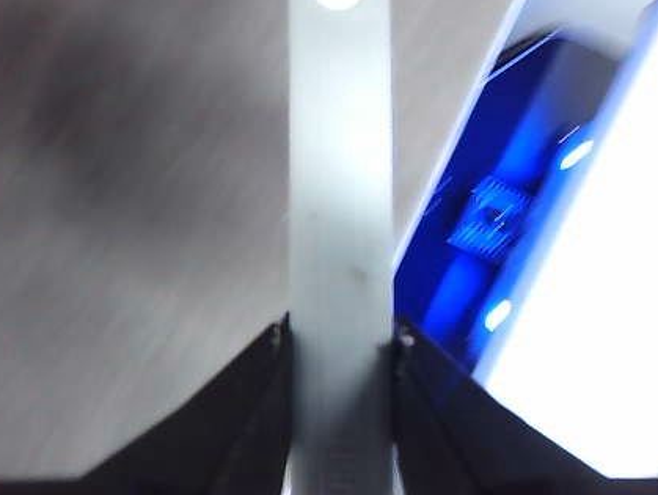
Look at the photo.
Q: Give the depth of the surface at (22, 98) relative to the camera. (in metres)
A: 0.261 m, roughly.
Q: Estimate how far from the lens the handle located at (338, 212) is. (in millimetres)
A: 117 mm.
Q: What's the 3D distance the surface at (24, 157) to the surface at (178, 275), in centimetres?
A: 7.1 cm
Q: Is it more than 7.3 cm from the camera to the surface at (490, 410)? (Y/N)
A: Y
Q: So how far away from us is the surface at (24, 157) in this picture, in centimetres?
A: The camera is 26.2 cm from the surface at (24, 157).
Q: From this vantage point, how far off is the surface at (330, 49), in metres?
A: The surface at (330, 49) sits about 0.115 m away.
